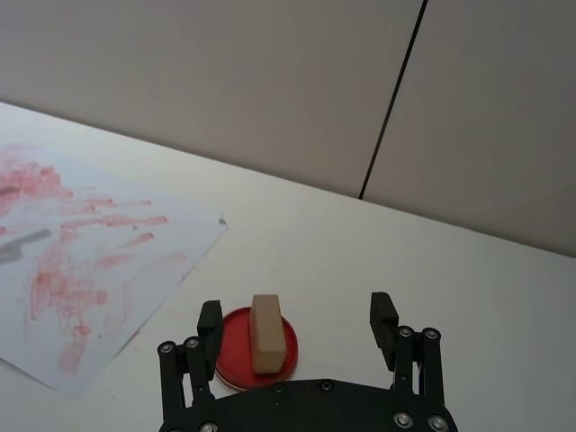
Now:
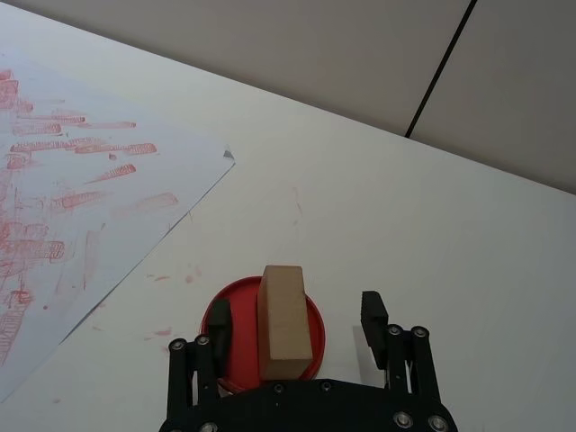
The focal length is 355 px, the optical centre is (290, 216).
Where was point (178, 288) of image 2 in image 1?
[192, 319]
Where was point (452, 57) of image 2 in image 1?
[384, 140]
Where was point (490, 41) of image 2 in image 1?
[409, 129]
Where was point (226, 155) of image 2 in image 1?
[220, 222]
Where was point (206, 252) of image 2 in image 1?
[211, 293]
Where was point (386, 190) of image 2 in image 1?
[344, 240]
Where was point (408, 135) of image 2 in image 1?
[360, 197]
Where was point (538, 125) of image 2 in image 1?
[455, 185]
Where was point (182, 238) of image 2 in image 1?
[192, 284]
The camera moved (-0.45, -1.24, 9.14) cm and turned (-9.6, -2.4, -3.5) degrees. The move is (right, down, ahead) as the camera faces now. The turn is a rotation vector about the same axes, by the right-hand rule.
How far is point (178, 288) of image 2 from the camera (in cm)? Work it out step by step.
Same point in image 1: (192, 319)
Lens distortion: small
Without the rotation = (192, 319) rotated by (9.6, 2.4, 3.5) degrees = (207, 251)
Parallax in y = 251 - 288 = -37 px
Pixels from centre = 251 - 216 = 35 px
Depth = (focal length * move down - pixels from centre * move ahead) / parallax = (355 * (-1.24) - 35 * 9.14) / (-37) = (-440.2 - 319.9) / (-37) = -760.1 / (-37) = 20.5 cm
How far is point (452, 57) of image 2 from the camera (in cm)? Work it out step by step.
Same point in image 1: (384, 140)
Lens distortion: small
Without the rotation = (384, 140) rotated by (9.6, 2.4, 3.5) degrees = (412, 80)
Parallax in x = 412 - 452 = -40 px
Pixels from centre = 412 - 290 = 122 px
Depth = (focal length * move right - pixels from centre * move ahead) / parallax = (355 * (-0.45) - 122 * 9.14) / (-40) = (-159.75 - 1115.08) / (-40) = -1274.83 / (-40) = 31.9 cm
